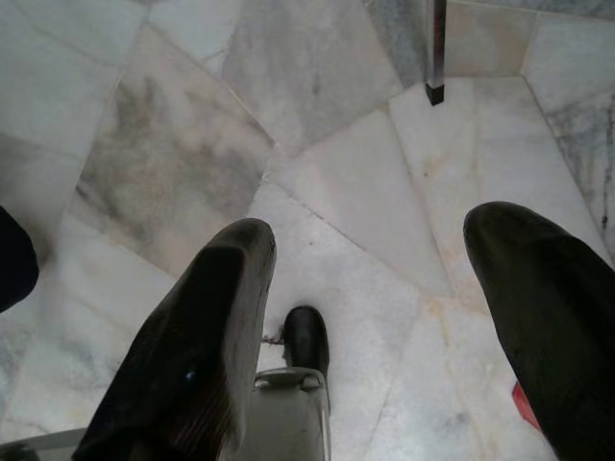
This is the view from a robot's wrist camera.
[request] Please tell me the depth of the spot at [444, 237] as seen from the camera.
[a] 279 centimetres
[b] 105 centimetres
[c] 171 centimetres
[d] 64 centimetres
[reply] d
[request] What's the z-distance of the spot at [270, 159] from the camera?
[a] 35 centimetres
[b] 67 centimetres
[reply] b
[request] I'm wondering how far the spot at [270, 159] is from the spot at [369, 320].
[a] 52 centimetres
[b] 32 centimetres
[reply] b
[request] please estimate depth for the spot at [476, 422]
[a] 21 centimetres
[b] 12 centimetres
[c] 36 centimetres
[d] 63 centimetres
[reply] d
